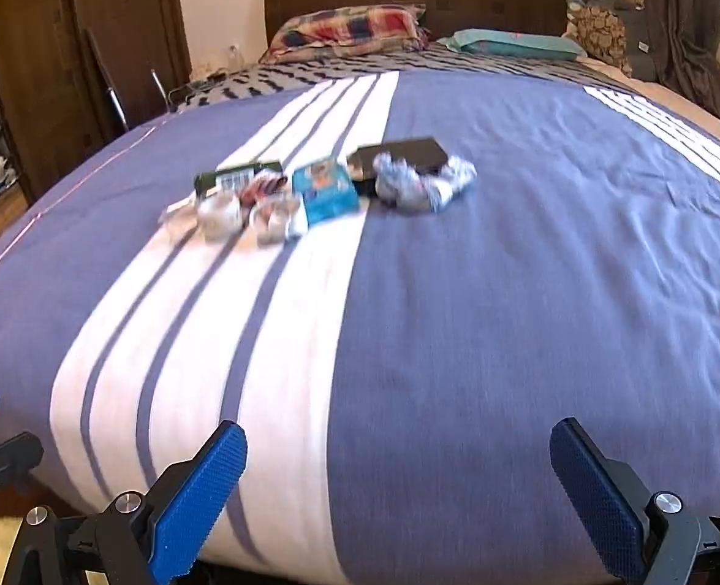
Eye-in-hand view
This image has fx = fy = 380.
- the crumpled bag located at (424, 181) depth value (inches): 10
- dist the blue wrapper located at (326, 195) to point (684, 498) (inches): 11
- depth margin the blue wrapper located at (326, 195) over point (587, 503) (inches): 8
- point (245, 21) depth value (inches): 63
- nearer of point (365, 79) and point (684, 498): point (684, 498)
